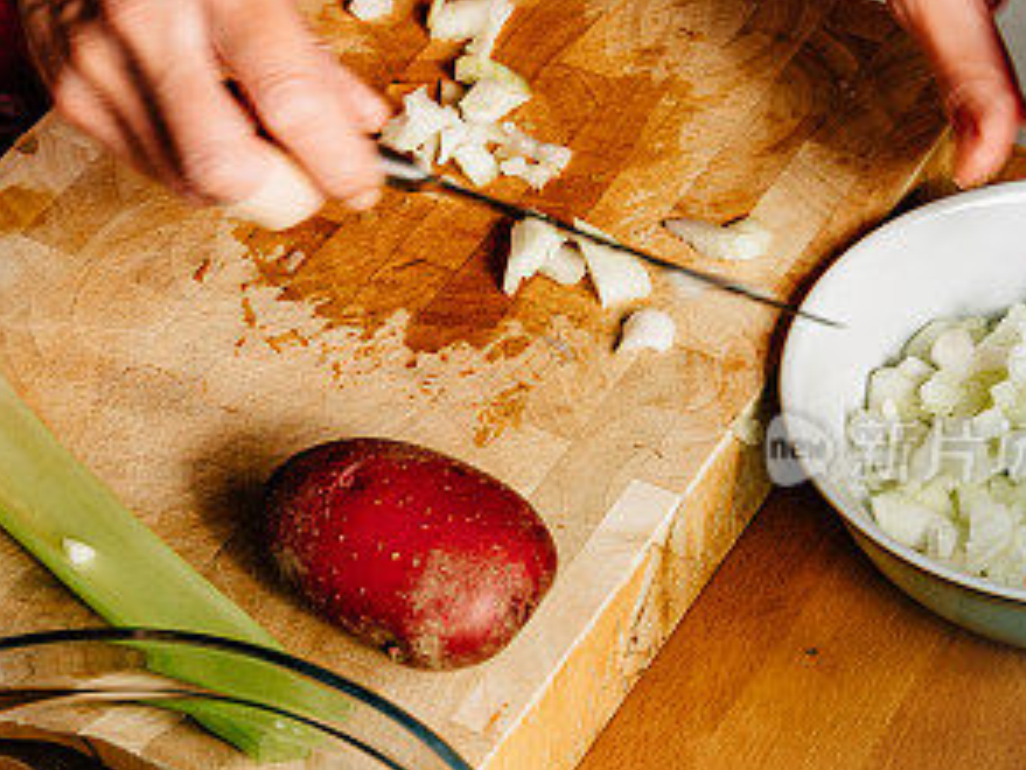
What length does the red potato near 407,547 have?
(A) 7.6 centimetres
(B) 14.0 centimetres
A
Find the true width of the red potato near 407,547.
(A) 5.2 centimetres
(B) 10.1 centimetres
A
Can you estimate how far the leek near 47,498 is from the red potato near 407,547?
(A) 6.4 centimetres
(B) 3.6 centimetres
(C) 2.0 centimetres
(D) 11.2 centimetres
D
